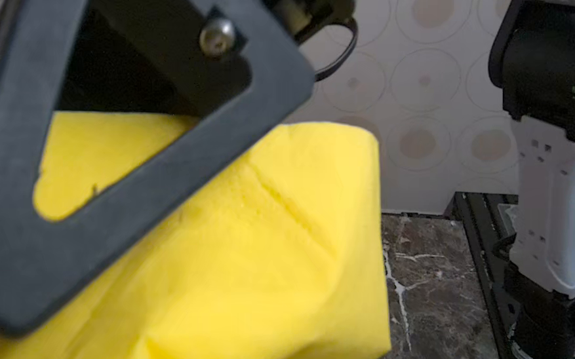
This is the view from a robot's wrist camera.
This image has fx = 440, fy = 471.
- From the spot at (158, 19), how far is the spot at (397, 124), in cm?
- Around 77 cm.
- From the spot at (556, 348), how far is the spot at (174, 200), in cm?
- Around 60 cm.
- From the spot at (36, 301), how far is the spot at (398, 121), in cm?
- Around 80 cm.
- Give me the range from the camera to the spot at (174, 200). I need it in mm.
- Around 74 mm.
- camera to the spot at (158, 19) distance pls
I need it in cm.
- Around 8 cm.
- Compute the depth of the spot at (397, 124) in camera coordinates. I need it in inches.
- Around 32 in.
